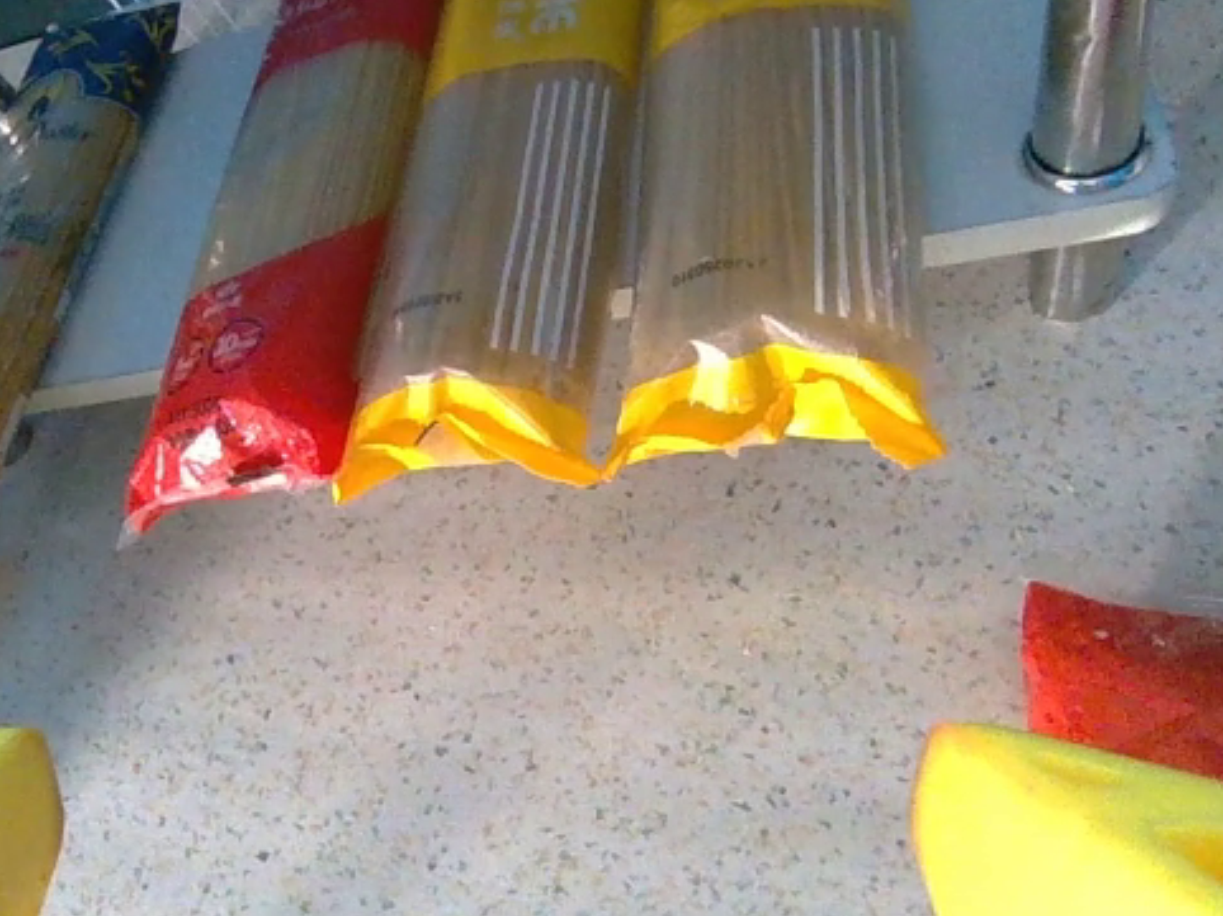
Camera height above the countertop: 31 cm
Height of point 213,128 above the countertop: 6 cm
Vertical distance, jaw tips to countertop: 22 cm
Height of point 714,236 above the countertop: 10 cm
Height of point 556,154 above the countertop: 9 cm
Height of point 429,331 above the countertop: 10 cm
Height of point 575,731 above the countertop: 0 cm
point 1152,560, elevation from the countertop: 0 cm
